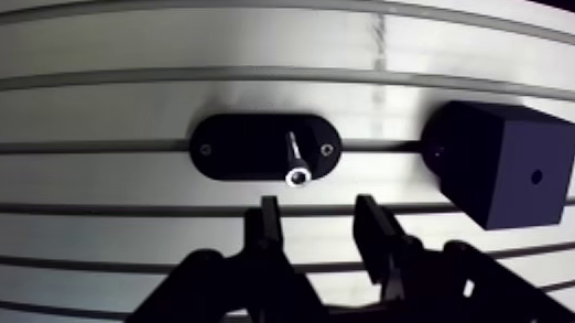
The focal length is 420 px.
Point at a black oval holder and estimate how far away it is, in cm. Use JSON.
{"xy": [229, 148], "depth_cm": 28.2}
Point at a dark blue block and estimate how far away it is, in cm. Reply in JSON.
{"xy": [506, 164], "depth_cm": 22.9}
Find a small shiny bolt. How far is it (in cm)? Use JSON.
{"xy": [296, 161], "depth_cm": 25.0}
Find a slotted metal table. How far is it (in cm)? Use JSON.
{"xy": [54, 104], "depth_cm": 28.2}
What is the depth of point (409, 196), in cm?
31.0
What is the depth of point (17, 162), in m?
0.29
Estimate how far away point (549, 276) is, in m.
0.34
